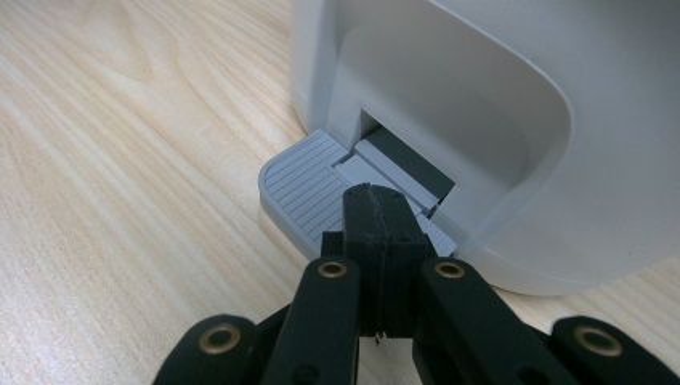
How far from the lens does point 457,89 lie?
8.6 centimetres

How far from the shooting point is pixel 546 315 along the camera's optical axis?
0.122m

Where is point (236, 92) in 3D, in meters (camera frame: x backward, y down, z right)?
(-0.162, -0.047, -0.048)

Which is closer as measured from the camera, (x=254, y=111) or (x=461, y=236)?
(x=461, y=236)

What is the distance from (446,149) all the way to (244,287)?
0.247ft

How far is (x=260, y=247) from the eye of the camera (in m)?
0.118

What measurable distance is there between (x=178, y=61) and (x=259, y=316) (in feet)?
0.427

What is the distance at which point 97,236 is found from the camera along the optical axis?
0.110 m

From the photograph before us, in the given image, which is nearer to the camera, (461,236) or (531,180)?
(531,180)

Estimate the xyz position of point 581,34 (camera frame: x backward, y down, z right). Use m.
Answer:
(-0.060, -0.028, 0.043)

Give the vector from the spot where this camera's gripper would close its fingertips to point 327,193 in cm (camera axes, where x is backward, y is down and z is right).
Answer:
(-1.0, -0.8, -1.3)

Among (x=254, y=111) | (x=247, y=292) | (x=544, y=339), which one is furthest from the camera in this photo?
(x=254, y=111)

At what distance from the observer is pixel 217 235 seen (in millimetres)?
118

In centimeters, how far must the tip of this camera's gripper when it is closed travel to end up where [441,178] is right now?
3.4

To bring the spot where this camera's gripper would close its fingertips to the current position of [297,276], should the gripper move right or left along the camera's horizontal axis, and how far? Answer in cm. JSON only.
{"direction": "left", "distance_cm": 2.3}

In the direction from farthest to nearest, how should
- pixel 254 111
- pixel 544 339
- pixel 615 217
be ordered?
1. pixel 254 111
2. pixel 615 217
3. pixel 544 339

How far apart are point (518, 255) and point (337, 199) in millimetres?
59

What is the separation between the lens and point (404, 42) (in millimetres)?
89

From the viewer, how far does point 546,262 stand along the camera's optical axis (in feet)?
0.335

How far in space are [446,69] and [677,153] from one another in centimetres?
4.8

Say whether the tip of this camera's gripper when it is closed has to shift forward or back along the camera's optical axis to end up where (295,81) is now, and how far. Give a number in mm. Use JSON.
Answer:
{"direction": "forward", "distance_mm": 27}

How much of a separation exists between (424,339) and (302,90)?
9.9 centimetres

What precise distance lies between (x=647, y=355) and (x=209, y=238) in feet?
0.366

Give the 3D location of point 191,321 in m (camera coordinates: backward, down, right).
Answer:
(-0.101, 0.037, -0.043)

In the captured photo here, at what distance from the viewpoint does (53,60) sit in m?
0.153

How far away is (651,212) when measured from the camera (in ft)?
0.252

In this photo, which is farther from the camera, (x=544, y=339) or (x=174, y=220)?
(x=174, y=220)
